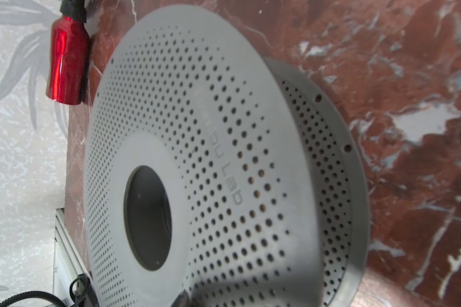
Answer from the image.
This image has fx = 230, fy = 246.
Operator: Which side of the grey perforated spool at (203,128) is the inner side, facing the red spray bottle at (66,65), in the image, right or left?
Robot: left
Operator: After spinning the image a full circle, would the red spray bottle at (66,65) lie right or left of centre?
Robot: left
